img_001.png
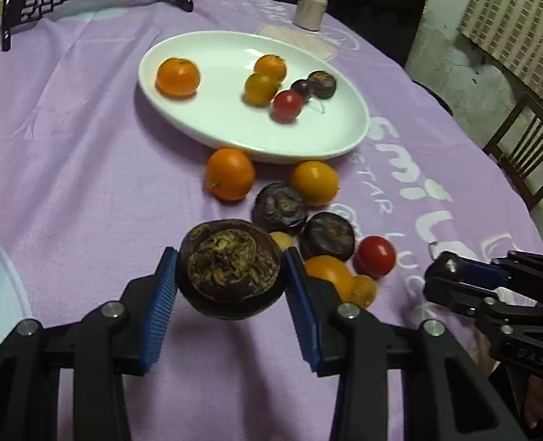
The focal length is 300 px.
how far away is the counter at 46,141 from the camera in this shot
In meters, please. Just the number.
0.196
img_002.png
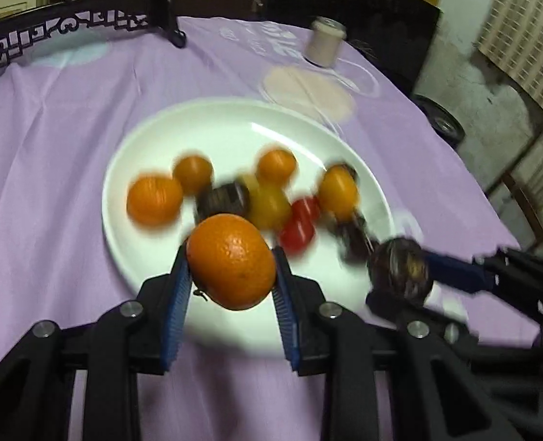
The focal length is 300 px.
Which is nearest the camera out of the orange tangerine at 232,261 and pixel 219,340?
orange tangerine at 232,261
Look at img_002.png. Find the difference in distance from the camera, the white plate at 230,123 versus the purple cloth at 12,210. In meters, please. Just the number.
0.120
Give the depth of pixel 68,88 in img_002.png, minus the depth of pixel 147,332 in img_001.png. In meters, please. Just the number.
0.231
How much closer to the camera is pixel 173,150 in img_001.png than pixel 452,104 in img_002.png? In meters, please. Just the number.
1.104
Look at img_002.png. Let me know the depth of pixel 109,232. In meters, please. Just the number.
0.182
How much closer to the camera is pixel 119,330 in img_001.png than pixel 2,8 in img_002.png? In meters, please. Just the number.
0.441
